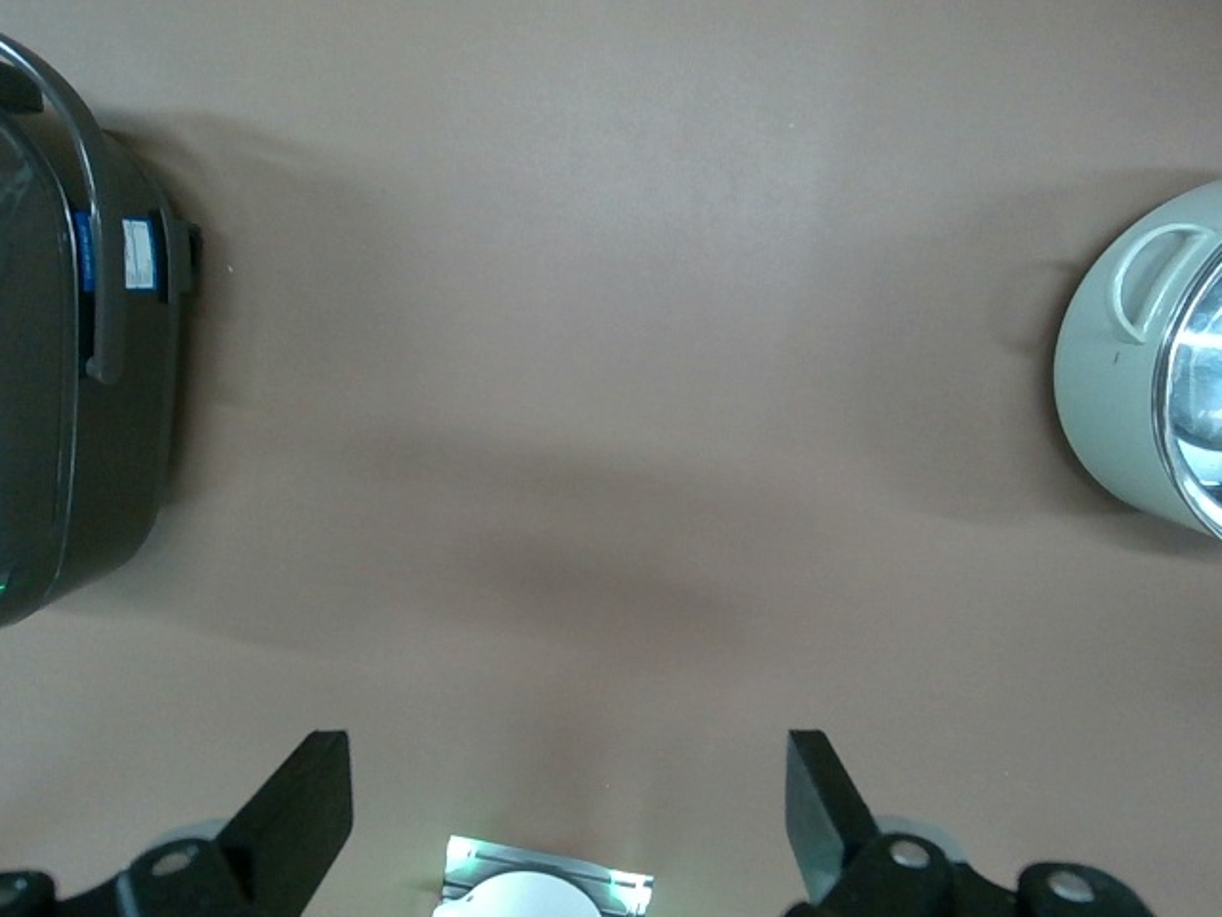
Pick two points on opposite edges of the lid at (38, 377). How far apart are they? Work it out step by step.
Physical size ≈ 24.0 cm
Edge pixels: (38, 153), (38, 551)
Size in the image = 551 - 153 = 398 px
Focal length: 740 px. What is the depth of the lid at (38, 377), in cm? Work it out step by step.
Depth = focal length · physical size / size in the image = 740 · 24.0 / 398 = 44.6 cm
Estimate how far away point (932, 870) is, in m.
0.100
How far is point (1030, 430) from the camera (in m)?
0.578
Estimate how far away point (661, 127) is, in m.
0.540
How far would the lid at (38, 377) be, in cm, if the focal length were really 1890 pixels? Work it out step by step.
Depth = focal length · physical size / size in the image = 1890 · 24.0 / 398 = 114.0 cm
